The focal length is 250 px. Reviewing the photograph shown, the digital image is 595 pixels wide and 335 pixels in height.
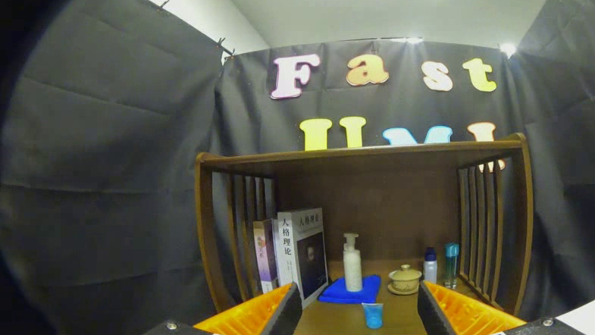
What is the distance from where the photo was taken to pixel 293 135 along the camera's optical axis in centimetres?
132.1

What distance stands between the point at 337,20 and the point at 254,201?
3.13 meters

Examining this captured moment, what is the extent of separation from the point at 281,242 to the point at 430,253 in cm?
34.1

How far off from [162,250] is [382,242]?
86.3cm

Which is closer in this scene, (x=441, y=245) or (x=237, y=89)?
(x=441, y=245)

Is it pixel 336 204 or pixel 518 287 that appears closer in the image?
pixel 518 287

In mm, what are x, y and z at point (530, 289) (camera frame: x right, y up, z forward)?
(1056, -675, 635)

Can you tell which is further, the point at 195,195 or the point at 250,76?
the point at 250,76

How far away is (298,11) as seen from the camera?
2.60 m

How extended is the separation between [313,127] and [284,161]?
0.92 metres

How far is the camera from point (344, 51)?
141.4 centimetres

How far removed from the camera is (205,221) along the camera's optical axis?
0.42m

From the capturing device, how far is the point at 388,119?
3.920 ft

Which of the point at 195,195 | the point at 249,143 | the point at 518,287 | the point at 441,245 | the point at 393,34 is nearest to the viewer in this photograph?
the point at 518,287

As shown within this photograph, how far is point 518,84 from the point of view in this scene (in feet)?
3.10

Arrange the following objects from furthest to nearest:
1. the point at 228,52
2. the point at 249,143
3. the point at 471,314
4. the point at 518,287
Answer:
the point at 228,52
the point at 249,143
the point at 518,287
the point at 471,314

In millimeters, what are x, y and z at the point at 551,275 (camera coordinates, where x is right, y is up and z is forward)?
(1099, -566, 553)

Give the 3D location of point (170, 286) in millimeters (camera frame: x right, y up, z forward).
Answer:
(-575, -543, 832)

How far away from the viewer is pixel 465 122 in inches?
42.21

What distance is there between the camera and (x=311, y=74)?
1402mm

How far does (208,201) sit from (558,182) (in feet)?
4.21

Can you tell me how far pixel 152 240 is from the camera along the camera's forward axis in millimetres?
855

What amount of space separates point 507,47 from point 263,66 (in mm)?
1725
